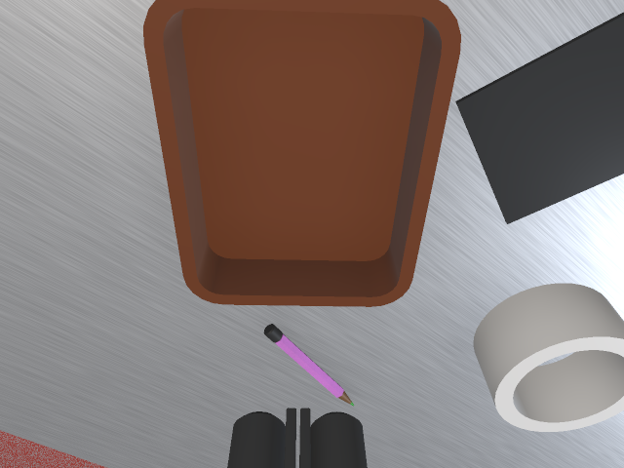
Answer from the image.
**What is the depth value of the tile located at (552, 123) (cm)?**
24.2 cm

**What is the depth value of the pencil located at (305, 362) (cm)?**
34.2 cm

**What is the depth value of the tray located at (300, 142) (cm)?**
24.6 cm

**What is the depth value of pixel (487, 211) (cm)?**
27.7 cm

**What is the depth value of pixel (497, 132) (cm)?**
24.4 cm

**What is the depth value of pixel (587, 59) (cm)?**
22.3 cm

